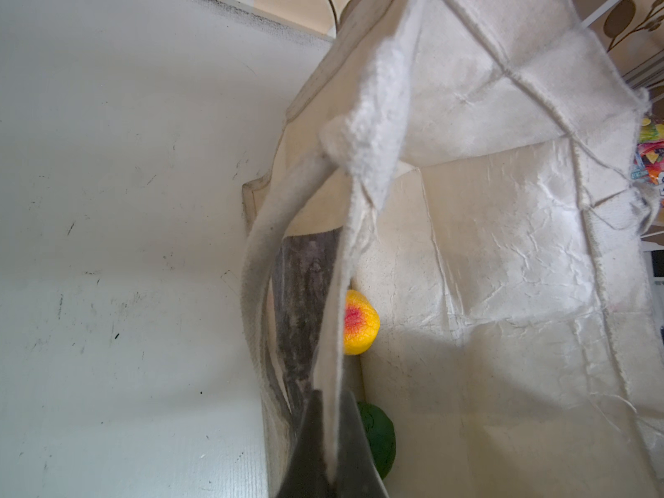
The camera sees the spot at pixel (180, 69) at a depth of 36.5 centimeters.
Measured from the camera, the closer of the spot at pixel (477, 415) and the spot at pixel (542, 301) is the spot at pixel (542, 301).
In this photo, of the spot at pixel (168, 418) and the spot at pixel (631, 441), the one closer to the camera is the spot at pixel (631, 441).
